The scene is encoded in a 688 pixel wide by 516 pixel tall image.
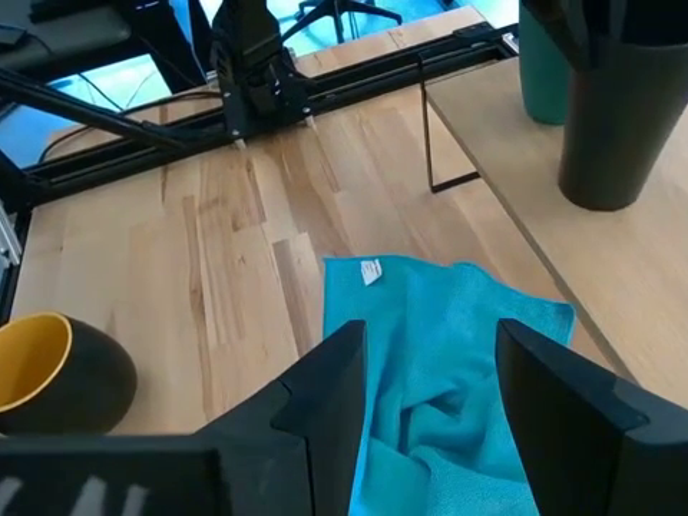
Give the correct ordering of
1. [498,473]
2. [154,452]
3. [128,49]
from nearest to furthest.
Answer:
1. [154,452]
2. [498,473]
3. [128,49]

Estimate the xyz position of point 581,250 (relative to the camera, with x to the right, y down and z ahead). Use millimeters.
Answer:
(163, -5, 306)

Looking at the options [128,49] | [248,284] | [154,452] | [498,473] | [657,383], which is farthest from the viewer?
[128,49]

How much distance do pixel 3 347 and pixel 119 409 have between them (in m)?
0.108

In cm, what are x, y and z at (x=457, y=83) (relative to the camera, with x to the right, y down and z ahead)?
(11.3, -17.2, 45.2)

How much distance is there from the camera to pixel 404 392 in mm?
404

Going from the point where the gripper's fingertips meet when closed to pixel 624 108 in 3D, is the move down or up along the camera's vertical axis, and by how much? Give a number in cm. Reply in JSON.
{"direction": "up", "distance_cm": 10.8}

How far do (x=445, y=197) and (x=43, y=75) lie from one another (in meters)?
0.811

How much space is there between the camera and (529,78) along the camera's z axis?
1.220ft

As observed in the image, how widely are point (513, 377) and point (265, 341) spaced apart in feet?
1.395

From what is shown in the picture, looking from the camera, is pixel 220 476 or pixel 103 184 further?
pixel 103 184

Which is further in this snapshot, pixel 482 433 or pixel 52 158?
pixel 52 158

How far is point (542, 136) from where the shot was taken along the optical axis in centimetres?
38.1

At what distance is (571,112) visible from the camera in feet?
0.965

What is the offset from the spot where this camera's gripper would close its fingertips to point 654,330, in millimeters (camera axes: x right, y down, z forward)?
(163, 24, 152)

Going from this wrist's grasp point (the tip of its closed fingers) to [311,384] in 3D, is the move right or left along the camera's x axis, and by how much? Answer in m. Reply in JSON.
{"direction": "left", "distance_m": 0.027}

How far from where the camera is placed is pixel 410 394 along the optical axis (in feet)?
1.315

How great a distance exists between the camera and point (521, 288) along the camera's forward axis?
466mm

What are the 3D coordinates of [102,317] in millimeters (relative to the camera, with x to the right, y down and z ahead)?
(-274, 68, 562)

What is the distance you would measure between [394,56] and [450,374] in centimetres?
55.7

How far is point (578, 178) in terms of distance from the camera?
316mm

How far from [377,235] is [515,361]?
466 mm

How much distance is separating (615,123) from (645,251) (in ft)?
0.292

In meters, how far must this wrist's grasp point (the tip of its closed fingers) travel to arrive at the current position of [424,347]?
0.326

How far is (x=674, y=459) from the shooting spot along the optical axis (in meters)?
0.045

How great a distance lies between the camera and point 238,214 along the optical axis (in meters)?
0.626

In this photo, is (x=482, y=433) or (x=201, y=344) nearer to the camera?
(x=482, y=433)
